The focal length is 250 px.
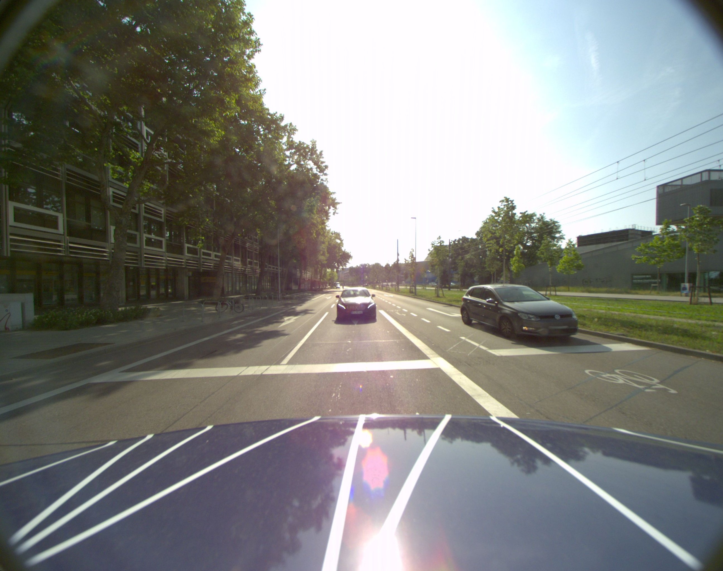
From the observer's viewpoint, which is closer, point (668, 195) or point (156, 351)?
point (156, 351)

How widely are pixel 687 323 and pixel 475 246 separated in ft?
201

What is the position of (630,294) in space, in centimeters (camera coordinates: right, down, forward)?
(3030, 72, 2873)

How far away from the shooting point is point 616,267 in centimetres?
3697

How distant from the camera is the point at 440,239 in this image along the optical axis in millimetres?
23952

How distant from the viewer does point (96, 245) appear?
1544cm

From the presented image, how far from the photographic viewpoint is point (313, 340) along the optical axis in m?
8.01

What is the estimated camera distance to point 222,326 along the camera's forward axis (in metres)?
11.6

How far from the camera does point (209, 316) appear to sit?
14.4 meters

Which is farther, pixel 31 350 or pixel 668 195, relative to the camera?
pixel 668 195

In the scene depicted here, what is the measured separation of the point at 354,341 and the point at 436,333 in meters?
2.83

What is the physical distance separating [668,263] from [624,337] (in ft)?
127

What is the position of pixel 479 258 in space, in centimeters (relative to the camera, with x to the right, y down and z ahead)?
(2999, -759, 6504)

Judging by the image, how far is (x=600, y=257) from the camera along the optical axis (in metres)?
39.5

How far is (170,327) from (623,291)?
43.7m

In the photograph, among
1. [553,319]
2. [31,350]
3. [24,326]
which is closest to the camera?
[553,319]

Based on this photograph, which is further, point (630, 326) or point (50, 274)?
point (50, 274)

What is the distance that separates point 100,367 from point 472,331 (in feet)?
33.3

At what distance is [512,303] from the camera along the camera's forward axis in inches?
318

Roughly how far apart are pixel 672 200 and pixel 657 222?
2.71 m

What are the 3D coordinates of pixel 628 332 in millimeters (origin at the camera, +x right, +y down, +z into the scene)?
(7211, 1204, 6889)

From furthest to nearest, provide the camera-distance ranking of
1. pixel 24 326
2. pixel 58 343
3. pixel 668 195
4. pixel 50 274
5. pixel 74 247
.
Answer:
pixel 668 195
pixel 50 274
pixel 74 247
pixel 24 326
pixel 58 343

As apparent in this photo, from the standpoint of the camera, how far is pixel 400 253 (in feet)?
153
